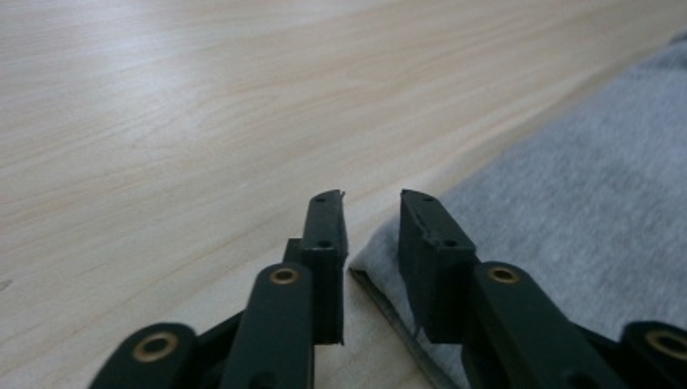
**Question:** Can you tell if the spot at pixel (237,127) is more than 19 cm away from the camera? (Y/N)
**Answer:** N

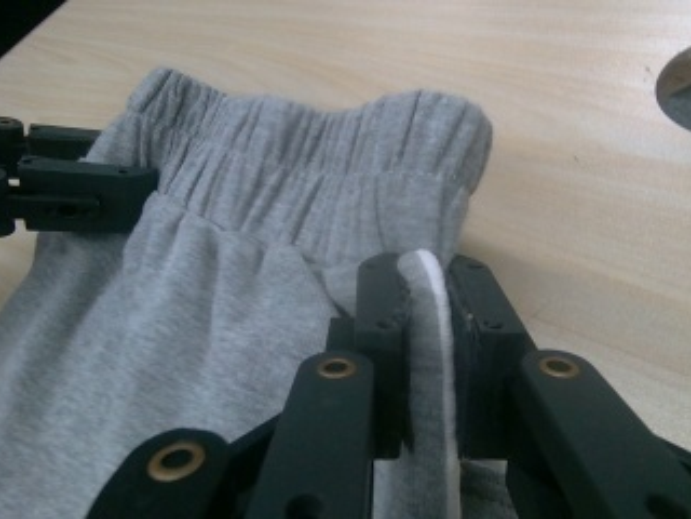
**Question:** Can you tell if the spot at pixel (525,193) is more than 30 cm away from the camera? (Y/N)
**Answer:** N

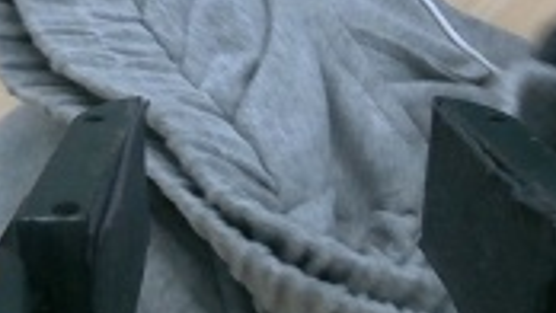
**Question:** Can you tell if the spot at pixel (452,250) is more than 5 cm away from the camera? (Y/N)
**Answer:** Y

